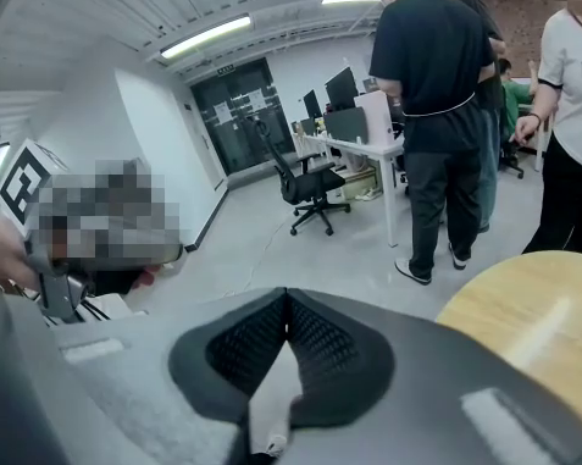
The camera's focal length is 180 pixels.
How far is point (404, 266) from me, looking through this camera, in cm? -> The depth is 108.8cm.
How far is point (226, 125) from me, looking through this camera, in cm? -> The depth is 355.2cm.
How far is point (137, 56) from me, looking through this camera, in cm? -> The depth is 145.8cm.
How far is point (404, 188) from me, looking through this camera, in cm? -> The depth is 171.4cm.
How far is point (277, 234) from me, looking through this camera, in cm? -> The depth is 185.6cm.
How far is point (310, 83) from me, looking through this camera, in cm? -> The depth is 318.4cm.
